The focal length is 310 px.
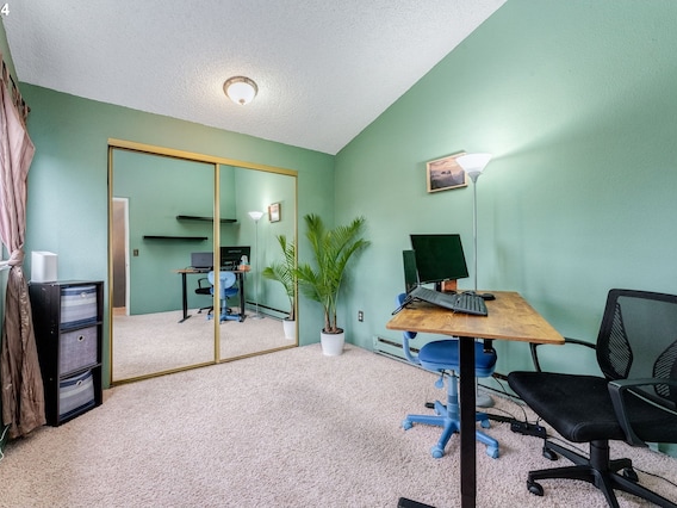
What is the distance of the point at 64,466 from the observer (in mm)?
1576

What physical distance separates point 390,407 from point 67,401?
2155 millimetres

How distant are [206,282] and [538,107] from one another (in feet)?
10.3

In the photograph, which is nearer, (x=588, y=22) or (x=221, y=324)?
(x=588, y=22)

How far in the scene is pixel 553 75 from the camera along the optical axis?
209 centimetres

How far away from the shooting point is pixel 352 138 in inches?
142

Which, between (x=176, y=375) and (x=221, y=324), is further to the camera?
(x=221, y=324)

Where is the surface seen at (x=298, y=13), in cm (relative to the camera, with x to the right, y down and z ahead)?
(-27, -159, 204)

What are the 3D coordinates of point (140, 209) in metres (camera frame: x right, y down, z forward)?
(-1.80, -0.41, 2.78)

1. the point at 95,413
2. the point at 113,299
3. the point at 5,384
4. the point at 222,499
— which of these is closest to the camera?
the point at 222,499

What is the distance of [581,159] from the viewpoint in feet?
6.50

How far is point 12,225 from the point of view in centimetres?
176

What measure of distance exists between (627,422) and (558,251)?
49.6 inches

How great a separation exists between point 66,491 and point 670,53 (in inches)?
147

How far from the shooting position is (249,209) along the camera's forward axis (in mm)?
3390

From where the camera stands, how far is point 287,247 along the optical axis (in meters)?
3.55

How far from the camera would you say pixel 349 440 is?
180 centimetres

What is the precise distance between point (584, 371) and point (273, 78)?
10.2 ft

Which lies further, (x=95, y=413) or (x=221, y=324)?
(x=221, y=324)

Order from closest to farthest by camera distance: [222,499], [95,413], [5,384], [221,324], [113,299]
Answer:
[222,499] < [5,384] < [95,413] < [113,299] < [221,324]

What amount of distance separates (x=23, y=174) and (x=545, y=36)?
11.5 ft

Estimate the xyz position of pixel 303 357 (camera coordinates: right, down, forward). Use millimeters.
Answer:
(-370, 1079, 3222)

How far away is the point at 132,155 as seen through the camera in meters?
2.65
